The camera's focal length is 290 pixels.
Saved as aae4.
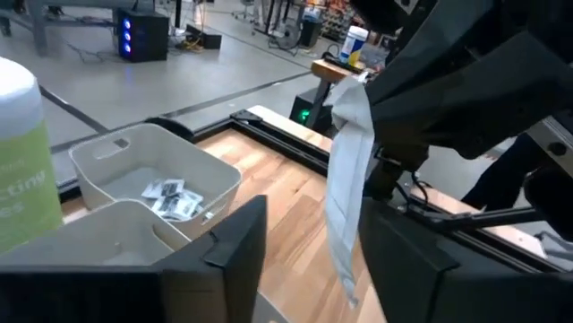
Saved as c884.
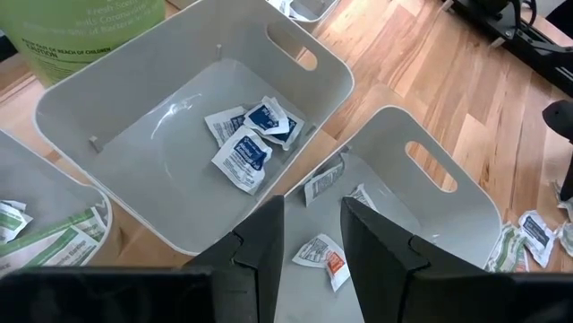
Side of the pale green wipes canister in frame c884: left.
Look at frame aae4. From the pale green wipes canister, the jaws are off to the right as seen in the photo.
